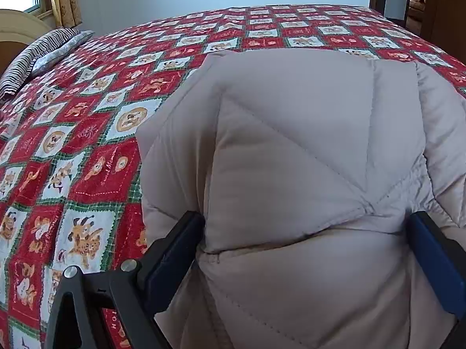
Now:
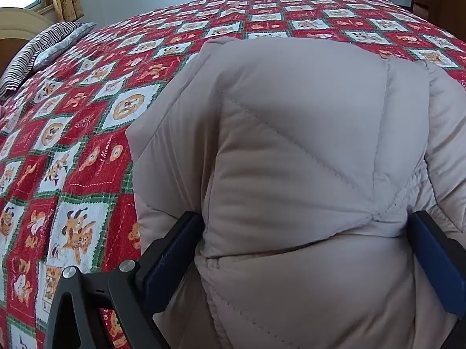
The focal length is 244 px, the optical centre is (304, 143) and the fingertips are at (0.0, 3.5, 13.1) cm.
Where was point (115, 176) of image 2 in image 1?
[121, 186]
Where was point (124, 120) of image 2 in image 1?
[128, 133]
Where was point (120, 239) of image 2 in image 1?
[128, 246]
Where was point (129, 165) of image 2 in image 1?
[135, 176]
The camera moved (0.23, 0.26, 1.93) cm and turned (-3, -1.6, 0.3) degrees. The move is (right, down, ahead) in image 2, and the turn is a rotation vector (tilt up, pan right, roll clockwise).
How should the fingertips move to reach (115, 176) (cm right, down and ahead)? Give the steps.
Same point in image 1: (121, 186)
Lens distortion: too large to triangulate
Depth ≈ 17.9 cm
Right of the camera ≈ -18.0 cm
Down from the camera ≈ 3.1 cm
From the fingertips = (right, down, depth) - fingertips = (-18.0, 3.1, 17.9) - (0.0, 3.5, 13.1) = (-18.0, -0.4, 4.8) cm
If I closed now, would that point be between the fingertips? no
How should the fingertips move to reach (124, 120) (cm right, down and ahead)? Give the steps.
Same point in image 1: (128, 133)
Lens distortion: too large to triangulate
Depth ≈ 23.9 cm
Right of the camera ≈ -22.2 cm
Down from the camera ≈ -2.9 cm
From the fingertips = (right, down, depth) - fingertips = (-22.2, -2.9, 23.9) - (0.0, 3.5, 13.1) = (-22.2, -6.4, 10.8) cm
If I closed now, would that point be between the fingertips? no
